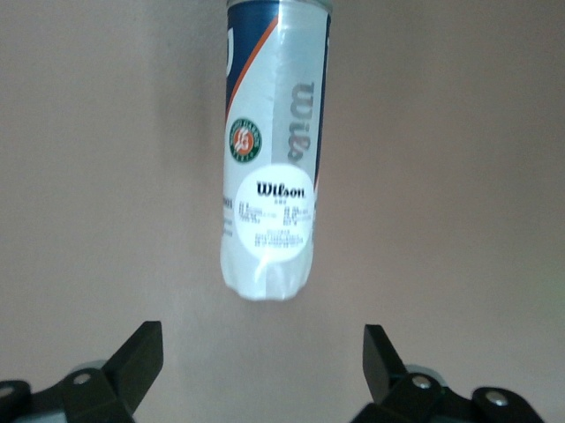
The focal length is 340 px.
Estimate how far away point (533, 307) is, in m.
0.392
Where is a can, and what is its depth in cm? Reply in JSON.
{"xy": [277, 37], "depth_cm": 21.4}
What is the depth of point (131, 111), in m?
0.274
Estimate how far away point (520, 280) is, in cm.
38.0
